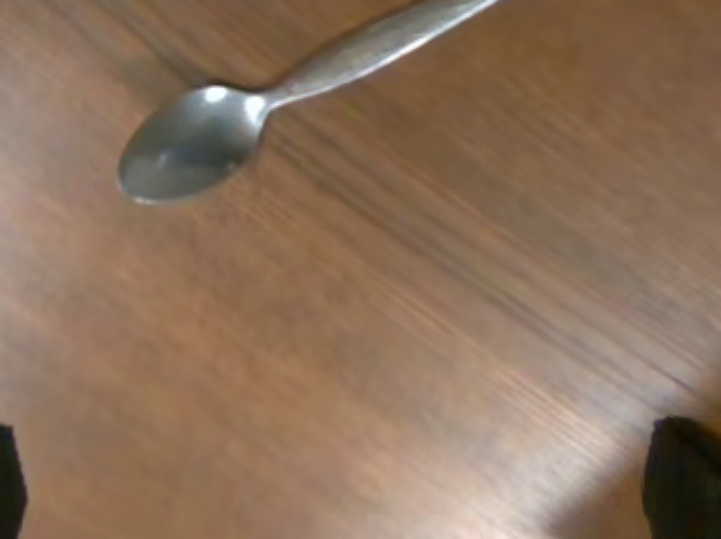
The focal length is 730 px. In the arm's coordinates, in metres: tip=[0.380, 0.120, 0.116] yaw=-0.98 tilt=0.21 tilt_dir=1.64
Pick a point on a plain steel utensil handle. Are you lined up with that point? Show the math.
Plain steel utensil handle: pixel (373, 46)
Spot straight below the gripper: (418, 171)
Offset right in the image ≈ -0.013 m
Offset up in the image ≈ 0.036 m
Image right, in the arm's axes = (cos(yaw), sin(yaw)) = (cos(-0.98), sin(-0.98)) = (0.557, -0.830)
Image up, in the arm's axes = (-sin(yaw), cos(yaw)) = (0.830, 0.557)
Move = offset right × image right + offset up × image up = -0.013 × (0.557, -0.830) + 0.036 × (0.830, 0.557) = (0.023, 0.031) m
New position = tip + move = (0.380, 0.120) + (0.023, 0.031) = (0.403, 0.151) m
Length of the move = √(0.023² + 0.031²) = 0.039 m
Lined up (within 0.02 m)? 0.039 ≥ 0.02, so no
